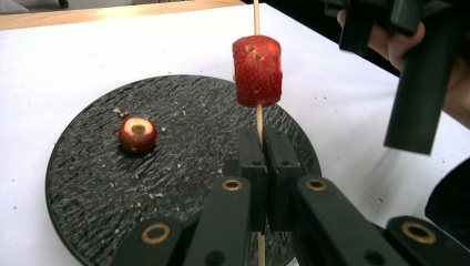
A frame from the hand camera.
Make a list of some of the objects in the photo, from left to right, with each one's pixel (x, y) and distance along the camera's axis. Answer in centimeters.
round black plate: [96, 192], 16.2 cm
red fruit piece: [136, 135], 18.7 cm
red fruit piece: [257, 61], 9.5 cm

